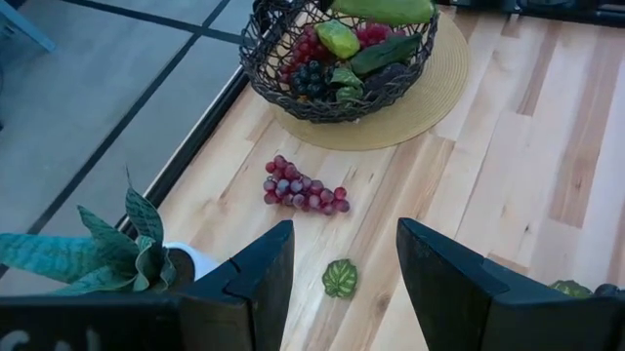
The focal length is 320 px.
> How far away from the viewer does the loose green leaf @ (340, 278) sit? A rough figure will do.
Estimated at 41 centimetres.
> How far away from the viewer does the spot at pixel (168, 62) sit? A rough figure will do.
Estimated at 205 centimetres.
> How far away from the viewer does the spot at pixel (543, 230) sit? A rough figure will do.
Estimated at 40 centimetres.
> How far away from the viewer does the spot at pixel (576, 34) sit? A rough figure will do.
Estimated at 52 centimetres.
